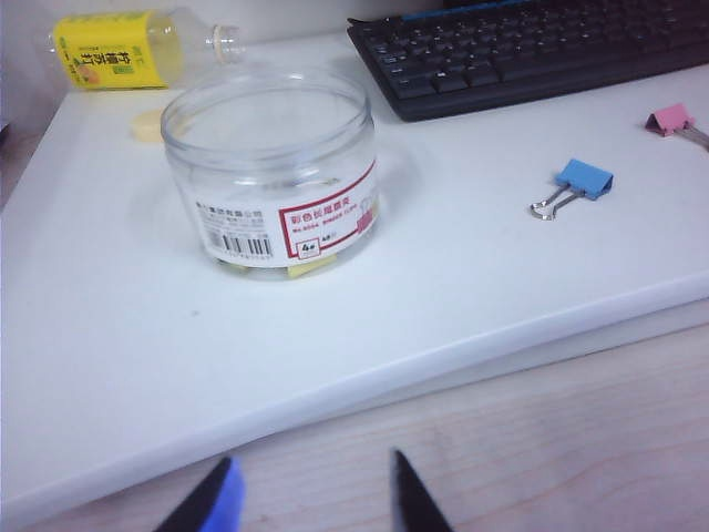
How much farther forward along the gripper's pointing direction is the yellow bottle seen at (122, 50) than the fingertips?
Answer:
Estimated 15.1in.
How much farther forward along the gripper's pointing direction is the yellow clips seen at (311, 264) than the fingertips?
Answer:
Estimated 5.7in.
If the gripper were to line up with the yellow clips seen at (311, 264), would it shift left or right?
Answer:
For the yellow clips seen at (311, 264), it's left.
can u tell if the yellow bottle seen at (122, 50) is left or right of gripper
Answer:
Looks like left.
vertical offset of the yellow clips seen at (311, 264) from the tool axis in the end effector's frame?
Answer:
Go 1.4in down.
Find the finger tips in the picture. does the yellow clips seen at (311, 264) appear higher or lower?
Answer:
The yellow clips seen at (311, 264) is higher in the picture.
